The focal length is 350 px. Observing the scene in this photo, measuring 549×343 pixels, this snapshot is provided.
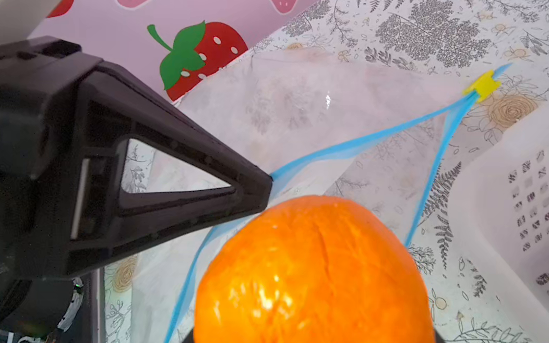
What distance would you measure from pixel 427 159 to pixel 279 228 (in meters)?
0.293

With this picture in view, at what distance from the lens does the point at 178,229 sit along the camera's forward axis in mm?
154

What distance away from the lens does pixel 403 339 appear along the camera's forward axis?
0.071 m

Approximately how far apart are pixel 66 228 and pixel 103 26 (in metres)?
0.527

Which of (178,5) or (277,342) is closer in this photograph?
(277,342)

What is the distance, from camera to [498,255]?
0.172 m

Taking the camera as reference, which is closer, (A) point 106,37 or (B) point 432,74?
(B) point 432,74

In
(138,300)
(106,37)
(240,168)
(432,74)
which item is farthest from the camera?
(106,37)

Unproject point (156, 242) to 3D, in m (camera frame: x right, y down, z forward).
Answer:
(-0.046, 0.026, 0.151)

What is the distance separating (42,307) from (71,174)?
0.366 m

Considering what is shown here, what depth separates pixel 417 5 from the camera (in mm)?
458

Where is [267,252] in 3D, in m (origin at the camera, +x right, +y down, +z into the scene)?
(-0.001, 0.016, 0.079)

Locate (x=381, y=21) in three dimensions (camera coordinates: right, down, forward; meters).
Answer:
(0.155, -0.201, 0.474)

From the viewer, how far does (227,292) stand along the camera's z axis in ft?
0.260

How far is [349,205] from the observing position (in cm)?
8.9

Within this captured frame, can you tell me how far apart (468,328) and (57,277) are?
258 mm

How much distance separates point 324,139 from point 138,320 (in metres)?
0.269

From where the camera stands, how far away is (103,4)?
542 millimetres

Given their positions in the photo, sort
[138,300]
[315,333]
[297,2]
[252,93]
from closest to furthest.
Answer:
[315,333], [138,300], [252,93], [297,2]

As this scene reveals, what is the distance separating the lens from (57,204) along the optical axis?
0.401ft

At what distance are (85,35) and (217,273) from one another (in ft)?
1.940

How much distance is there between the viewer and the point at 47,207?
0.122 meters
